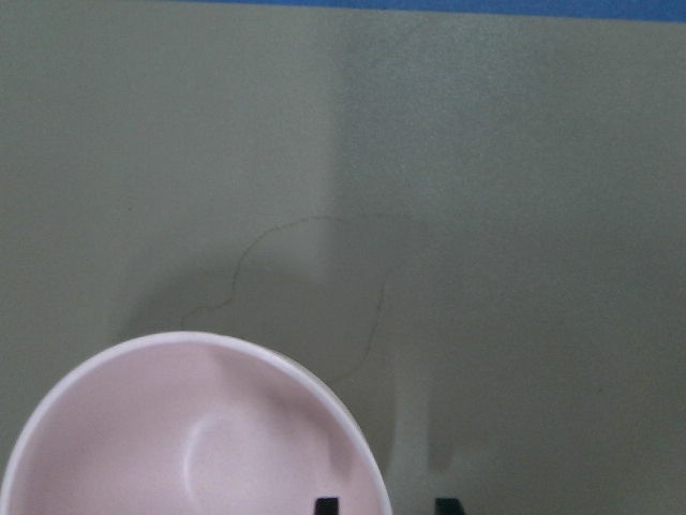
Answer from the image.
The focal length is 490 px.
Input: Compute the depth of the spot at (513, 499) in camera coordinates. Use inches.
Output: That's 7.3 in.
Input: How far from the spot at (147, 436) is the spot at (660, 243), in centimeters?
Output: About 20.3 cm, straight-line.
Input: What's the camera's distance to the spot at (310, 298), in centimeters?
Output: 19.9 cm.
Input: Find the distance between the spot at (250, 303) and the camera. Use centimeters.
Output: Maybe 20.2 cm.
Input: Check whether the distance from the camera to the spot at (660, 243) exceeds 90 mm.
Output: yep
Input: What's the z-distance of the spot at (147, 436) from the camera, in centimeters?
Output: Around 18.2 cm.
